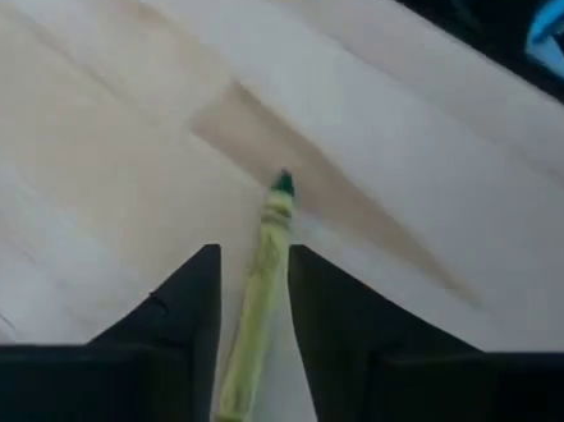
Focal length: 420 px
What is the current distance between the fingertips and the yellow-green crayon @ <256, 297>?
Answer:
roughly 1.0 cm
